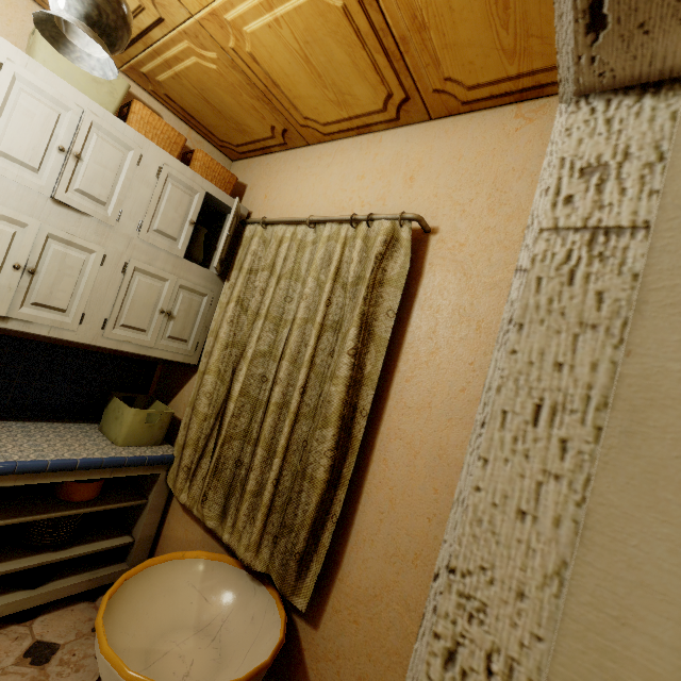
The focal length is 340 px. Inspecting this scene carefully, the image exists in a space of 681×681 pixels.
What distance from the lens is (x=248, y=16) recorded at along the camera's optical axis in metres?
1.44

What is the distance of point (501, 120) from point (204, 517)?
2.37 metres

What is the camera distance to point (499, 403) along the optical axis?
484 millimetres

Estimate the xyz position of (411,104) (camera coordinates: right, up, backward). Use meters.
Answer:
(0.34, 1.14, -1.64)

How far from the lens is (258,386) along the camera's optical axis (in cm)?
182

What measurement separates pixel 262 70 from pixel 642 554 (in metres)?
2.20

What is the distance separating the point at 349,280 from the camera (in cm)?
160

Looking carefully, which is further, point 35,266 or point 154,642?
point 35,266

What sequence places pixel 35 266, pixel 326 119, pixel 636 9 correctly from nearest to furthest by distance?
1. pixel 636 9
2. pixel 35 266
3. pixel 326 119

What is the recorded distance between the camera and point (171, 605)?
149 centimetres

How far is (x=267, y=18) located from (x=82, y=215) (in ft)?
4.00

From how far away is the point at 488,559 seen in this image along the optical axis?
0.45m

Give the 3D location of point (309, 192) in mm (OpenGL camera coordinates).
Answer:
(-193, 914, -2096)

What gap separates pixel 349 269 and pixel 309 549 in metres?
1.25

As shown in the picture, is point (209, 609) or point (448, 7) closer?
point (448, 7)

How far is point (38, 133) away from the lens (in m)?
1.46

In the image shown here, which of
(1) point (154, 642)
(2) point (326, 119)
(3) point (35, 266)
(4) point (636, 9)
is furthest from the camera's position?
(2) point (326, 119)

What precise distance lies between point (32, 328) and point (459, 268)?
76.7 inches

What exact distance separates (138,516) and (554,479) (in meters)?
2.39

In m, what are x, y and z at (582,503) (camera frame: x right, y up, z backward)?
(0.29, -0.20, -0.41)

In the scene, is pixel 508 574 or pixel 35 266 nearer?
pixel 508 574

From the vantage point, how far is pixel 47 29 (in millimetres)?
970

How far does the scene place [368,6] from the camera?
1265 millimetres
